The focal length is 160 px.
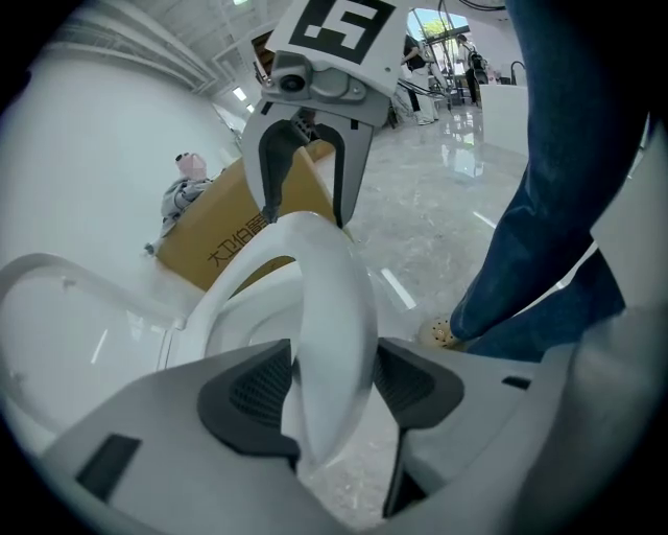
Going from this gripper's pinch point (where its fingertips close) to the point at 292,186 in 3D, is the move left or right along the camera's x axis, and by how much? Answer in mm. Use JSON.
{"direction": "left", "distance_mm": 145}

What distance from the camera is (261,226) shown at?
0.569 m

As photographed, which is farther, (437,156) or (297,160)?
(437,156)

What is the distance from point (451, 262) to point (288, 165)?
685 millimetres

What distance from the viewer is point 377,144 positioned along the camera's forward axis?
69.11 inches

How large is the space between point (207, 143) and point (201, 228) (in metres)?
1.896

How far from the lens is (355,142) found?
10.4 centimetres

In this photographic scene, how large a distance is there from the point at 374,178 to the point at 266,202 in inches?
53.20

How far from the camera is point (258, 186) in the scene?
12.4 centimetres

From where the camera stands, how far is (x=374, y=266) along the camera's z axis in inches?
28.13

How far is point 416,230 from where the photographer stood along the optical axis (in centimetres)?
72.2

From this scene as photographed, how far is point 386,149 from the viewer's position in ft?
4.968

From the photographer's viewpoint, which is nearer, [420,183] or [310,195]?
[310,195]

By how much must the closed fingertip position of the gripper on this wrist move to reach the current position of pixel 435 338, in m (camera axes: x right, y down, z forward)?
(0.316, 0.172, 0.302)

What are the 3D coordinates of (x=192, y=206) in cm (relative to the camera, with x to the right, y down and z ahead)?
(-49.8, -21.3, 43.7)

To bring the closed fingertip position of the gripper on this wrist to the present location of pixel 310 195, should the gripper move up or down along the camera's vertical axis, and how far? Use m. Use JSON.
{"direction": "up", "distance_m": 0.314}

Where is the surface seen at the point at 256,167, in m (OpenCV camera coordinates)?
(-0.065, -0.085, 0.116)

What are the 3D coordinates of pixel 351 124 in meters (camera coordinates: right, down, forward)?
(0.015, -0.110, 0.098)

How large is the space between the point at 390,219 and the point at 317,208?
0.462 metres

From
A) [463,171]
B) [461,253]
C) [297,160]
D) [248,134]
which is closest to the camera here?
[248,134]

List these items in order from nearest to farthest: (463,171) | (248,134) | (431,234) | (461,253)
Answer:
(248,134), (461,253), (431,234), (463,171)

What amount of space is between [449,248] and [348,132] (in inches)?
27.83

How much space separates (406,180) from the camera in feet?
3.314

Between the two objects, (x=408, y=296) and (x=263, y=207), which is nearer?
(x=263, y=207)

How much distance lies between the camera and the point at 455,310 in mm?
394

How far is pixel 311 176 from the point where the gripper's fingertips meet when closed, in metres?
0.551

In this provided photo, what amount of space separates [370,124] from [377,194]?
1.072 meters
